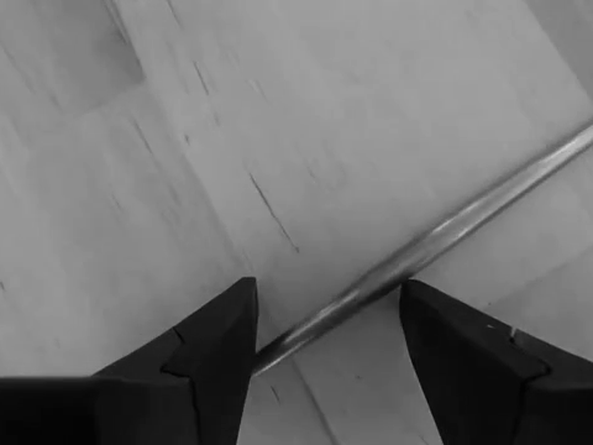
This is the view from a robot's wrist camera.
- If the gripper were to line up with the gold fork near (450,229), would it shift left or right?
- right
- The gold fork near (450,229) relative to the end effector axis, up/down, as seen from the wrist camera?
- up: 18 mm
